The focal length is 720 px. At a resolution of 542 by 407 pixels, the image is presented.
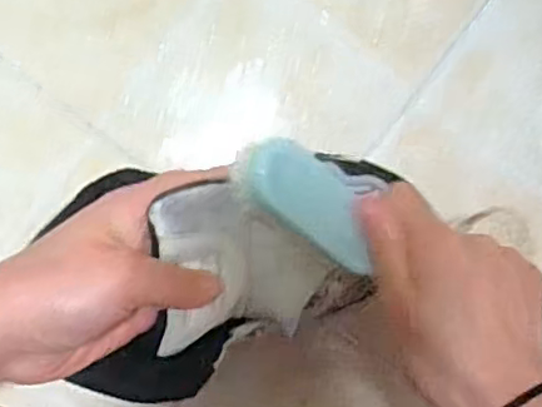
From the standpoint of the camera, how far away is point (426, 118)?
0.489 meters

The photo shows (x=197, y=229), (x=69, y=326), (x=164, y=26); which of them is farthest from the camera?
(x=164, y=26)

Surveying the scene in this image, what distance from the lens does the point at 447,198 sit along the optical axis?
1.594 ft

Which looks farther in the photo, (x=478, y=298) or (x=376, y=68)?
(x=376, y=68)

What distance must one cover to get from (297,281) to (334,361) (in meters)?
0.148

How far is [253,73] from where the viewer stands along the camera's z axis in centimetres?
48.4

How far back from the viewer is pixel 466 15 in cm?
48.7

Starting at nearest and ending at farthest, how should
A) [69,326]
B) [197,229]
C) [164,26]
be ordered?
1. [69,326]
2. [197,229]
3. [164,26]

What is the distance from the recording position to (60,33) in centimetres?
47.5

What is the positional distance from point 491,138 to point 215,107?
0.610 ft

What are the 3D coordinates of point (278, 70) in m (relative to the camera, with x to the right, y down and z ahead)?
(0.005, -0.090, 0.485)

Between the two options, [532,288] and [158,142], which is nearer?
[532,288]

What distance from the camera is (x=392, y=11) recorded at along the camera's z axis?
1.597 feet

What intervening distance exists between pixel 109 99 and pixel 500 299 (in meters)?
0.280

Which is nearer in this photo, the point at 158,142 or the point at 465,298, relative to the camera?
the point at 465,298

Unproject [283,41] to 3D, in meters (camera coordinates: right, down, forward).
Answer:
(0.008, -0.110, 0.485)

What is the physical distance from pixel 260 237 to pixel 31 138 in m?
0.209

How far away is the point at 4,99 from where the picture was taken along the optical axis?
1.554ft

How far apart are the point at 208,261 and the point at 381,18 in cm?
23.7

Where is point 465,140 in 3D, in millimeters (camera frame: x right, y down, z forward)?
(130, -42, 489)

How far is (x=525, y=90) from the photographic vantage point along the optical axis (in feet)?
1.598

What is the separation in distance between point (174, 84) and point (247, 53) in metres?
0.054

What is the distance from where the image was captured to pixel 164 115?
48.0 cm
